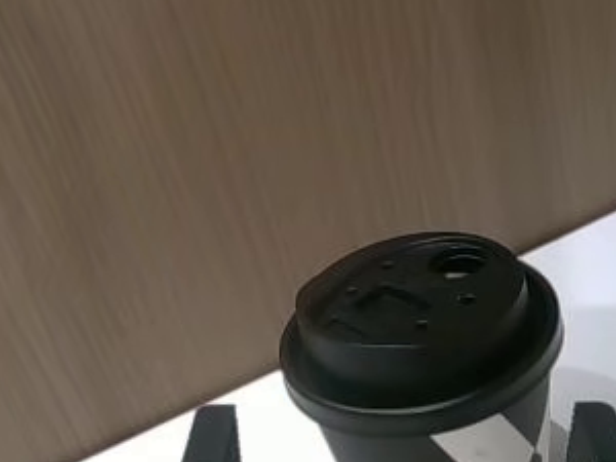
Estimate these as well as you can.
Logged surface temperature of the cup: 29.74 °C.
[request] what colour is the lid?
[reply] black
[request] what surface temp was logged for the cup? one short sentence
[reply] The cup's logged surface temperature is 29.74 °C.
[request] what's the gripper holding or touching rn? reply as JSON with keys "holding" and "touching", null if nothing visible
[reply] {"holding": null, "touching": null}
[request] What's the depth of the cup @ (432,403) in this frame? Tell me briefly.
[reply] That's 20.8 centimetres.
[request] What's the straight distance from pixel (302,243) over to pixel (370,99)? Tell me briefly.
[reply] 7.5 centimetres
[request] Please report the distance between the lens and pixel (444,64). Tell me briefly.
[reply] It's roughly 38.8 centimetres from the lens.
[request] Checking: how far is the cup @ (432,403) from pixel (171,364)? Tell me briefly.
[reply] The distance is about 20.7 centimetres.
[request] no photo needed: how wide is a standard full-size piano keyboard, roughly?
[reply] about 1.2 m
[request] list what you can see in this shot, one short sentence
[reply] A lidded takeaway cup on a white surface, a wood-grain panel behind it, and two dark gripper fingertips at the bottom.
